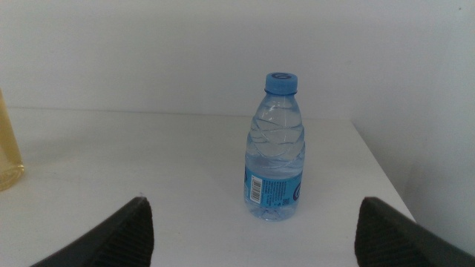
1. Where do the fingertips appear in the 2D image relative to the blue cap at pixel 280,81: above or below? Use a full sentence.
The fingertips appear below the blue cap at pixel 280,81 in the 2D image.
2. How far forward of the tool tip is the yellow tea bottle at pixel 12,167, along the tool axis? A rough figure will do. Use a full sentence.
In the pointing direction, the distance still to close between the jaws and the yellow tea bottle at pixel 12,167 is 28 cm.
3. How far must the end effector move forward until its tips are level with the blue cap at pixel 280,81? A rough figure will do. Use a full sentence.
The along-axis distance from the fingertips to the blue cap at pixel 280,81 works out to 22 cm.
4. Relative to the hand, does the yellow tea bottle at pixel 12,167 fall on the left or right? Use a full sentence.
Relative to the gripper, the yellow tea bottle at pixel 12,167 is on the left.
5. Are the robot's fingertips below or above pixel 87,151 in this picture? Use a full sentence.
The robot's fingertips appear below pixel 87,151 in the picture.
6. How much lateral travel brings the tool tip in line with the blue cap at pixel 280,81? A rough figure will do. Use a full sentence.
Relative to the jaws, the side-to-side position of the blue cap at pixel 280,81 is 4 cm right.
